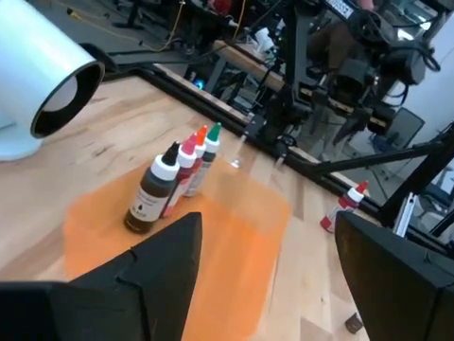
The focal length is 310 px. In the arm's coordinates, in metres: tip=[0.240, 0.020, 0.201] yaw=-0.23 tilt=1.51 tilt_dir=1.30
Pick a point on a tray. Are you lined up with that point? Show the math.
Tray: pixel (221, 236)
Spot straight below the gripper: below the image
Error right in the image ≈ 0.063 m
Error up in the image ≈ 0.276 m
Image right, in the arm's axes = (cos(yaw), sin(yaw)) = (cos(-0.23), sin(-0.23)) = (0.974, -0.228)
Image up, in the arm's axes = (-sin(yaw), cos(yaw)) = (0.228, 0.974)
Move = error right × image right + error up × image up = 0.063 × (0.974, -0.228) + 0.276 × (0.228, 0.974) = (0.124, 0.254) m
Target = tip + move = (0.240, 0.020) + (0.124, 0.254) = (0.364, 0.274) m
Distance to move = √(0.124² + 0.254²) = 0.283 m
Lined up (within 0.02 m)? 0.283 ≥ 0.02, so no
